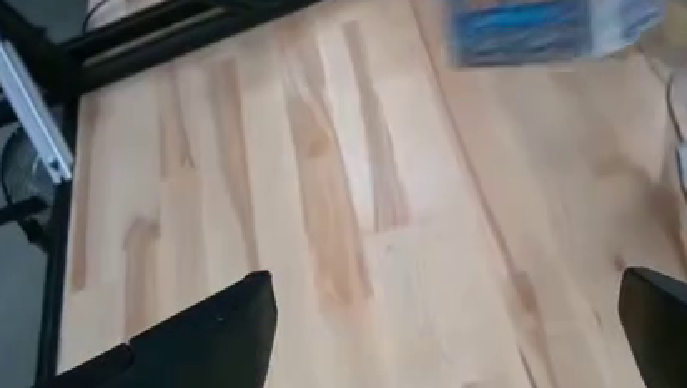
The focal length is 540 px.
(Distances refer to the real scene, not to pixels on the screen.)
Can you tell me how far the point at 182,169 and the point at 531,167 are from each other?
318 mm

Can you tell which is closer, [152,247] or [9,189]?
[152,247]

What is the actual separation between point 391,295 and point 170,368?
13.18 inches

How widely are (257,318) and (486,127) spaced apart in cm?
37.1

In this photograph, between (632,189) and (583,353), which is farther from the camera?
(632,189)

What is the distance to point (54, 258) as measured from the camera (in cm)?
52.9

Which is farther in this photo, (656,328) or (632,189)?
(632,189)

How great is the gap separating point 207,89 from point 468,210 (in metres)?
0.307

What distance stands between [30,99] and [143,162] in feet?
0.416

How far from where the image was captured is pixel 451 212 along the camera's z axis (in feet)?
1.345

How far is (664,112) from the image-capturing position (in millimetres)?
386

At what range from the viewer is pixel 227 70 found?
0.573m

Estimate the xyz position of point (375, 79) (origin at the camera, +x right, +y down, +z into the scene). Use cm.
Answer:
(3.0, -10.5, 49.9)

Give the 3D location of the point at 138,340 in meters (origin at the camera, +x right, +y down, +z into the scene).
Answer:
(-0.029, 0.021, 0.080)

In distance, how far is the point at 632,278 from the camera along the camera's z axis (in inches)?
4.15

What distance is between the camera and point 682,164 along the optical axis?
1.028 ft

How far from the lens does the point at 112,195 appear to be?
0.542m

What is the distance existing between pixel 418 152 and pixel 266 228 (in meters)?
0.141

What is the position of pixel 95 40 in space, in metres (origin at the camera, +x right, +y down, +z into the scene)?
(-0.269, -0.167, 0.634)

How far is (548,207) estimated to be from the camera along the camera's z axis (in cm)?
38.4

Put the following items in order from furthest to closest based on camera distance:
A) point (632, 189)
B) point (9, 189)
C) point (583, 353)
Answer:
point (9, 189) > point (632, 189) > point (583, 353)

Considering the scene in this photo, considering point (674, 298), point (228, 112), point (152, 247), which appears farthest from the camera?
point (228, 112)

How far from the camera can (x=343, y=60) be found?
20.62 inches
